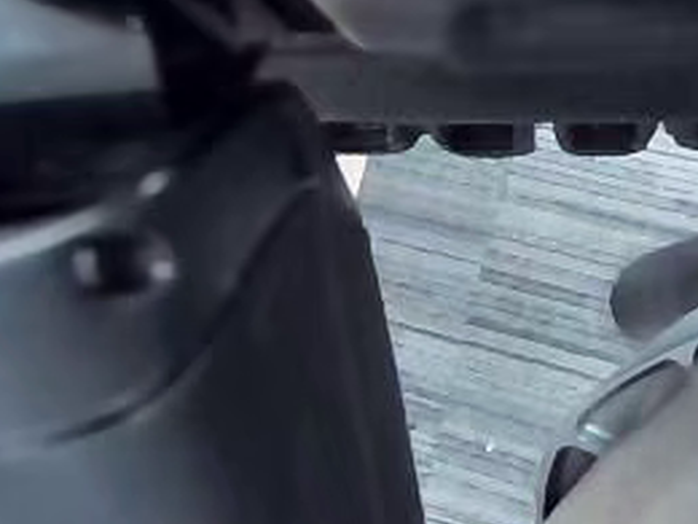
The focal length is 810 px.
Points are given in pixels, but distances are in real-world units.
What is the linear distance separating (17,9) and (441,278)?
59.0 cm

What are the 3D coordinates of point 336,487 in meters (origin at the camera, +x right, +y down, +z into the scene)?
(-0.001, 0.017, 0.060)

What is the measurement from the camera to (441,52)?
0.068 m

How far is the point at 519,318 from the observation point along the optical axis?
2.006 ft

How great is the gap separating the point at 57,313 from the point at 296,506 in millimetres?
20

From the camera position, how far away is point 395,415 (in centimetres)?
7.2

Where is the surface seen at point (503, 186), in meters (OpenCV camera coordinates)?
(0.120, -0.058, 0.624)

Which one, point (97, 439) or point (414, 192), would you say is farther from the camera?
point (414, 192)

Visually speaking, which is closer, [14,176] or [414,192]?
[14,176]

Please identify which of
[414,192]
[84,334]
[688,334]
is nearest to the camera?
[84,334]

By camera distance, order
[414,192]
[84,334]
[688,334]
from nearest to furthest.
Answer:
[84,334] < [688,334] < [414,192]

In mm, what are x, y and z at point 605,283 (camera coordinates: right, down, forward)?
(191, 16, 587)

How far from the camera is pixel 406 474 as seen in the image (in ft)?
0.239

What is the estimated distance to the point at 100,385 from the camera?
1.90 inches

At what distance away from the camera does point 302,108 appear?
0.216 feet

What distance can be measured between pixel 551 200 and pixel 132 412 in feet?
1.924

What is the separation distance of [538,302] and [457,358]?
0.255 feet

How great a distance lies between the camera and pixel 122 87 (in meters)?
0.057

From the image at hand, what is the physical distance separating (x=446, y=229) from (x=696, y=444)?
0.567 m

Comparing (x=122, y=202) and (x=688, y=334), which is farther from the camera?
(x=688, y=334)

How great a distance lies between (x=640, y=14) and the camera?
0.196 ft

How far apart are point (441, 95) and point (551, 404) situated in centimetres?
55.2

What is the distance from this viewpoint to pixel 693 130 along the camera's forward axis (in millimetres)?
98
